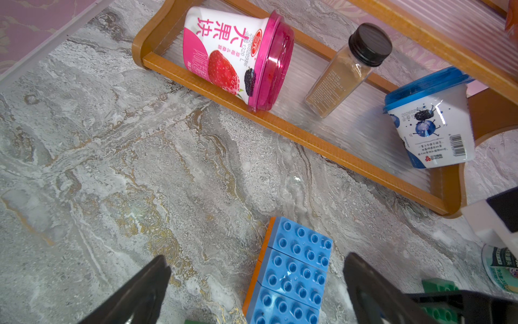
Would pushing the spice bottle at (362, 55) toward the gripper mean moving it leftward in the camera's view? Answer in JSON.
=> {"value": "yes"}
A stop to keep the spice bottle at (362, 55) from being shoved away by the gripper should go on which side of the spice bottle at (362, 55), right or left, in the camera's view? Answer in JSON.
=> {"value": "right"}
